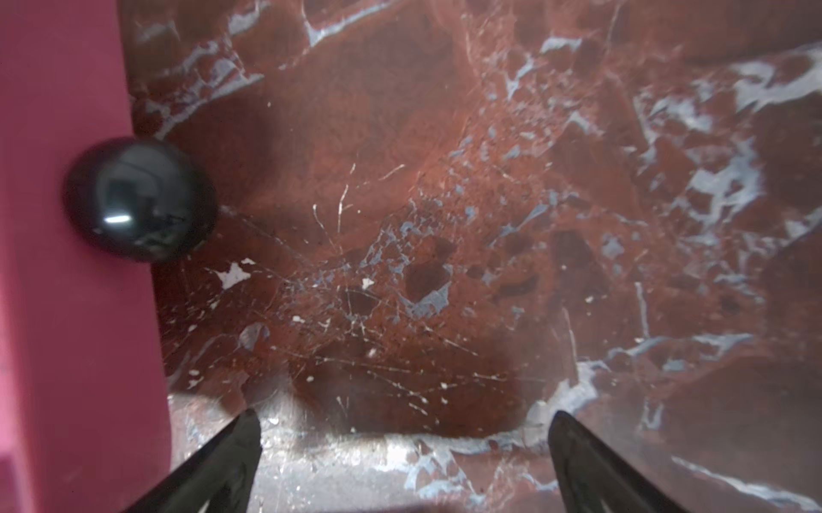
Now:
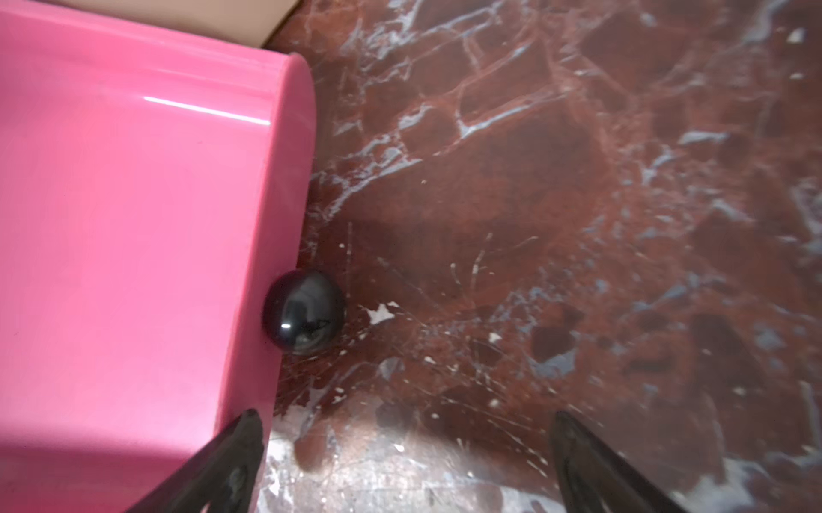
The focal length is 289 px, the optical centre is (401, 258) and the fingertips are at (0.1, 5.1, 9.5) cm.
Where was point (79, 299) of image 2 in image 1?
out of view
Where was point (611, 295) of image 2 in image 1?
[480, 222]
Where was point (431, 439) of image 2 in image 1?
[308, 404]
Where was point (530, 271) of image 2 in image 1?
[399, 205]
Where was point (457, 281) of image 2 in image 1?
[320, 225]
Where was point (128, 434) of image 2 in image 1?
out of view
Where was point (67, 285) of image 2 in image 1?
out of view
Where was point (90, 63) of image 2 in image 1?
out of view
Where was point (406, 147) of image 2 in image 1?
[241, 59]
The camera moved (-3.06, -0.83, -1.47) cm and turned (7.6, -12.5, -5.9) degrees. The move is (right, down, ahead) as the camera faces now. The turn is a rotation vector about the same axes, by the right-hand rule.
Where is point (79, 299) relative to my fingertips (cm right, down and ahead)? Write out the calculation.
Same point in image 1: out of view, so can't triangulate
Estimated depth ≈ 13.4 cm
Right of the camera ≈ -15.0 cm
Down from the camera ≈ 1.7 cm
Offset = (right, down, depth) − fingertips = (-15.0, 1.7, 13.4) − (0.1, 5.1, 9.5) = (-15.1, -3.4, 3.9) cm
If I closed now, would that point be between the fingertips? no
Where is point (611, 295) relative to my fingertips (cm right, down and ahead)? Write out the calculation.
Same point in image 1: (480, 222)
Lens distortion: small
With the camera's turn undone = (480, 222) rotated by (-7.6, 12.5, 5.9) degrees = (554, 272)
Shift in x = 554 − 611 = -57 px
Pixels from centre = 554 − 401 = 153 px
Depth = (focal length × move right − pixels from centre × move ahead) / shift = (289 × (-3.06) − 153 × (-1.47)) / (-57) = (-884.34 − (-224.91)) / (-57) = -659.43 / (-57) = 11.6 cm
Right of the camera = (x − centre x) × depth / focal length = (611 − 401) × 11.6 / 289 = 8.4 cm
Down from the camera = (y − centre y) × depth / focal length = (295 − 258) × 11.6 / 289 = 1.5 cm
Offset = (right, down, depth) − fingertips = (8.4, 1.5, 11.6) − (0.1, 5.1, 9.5) = (8.3, -3.6, 2.1) cm
If I closed now, would that point be between the fingertips? no
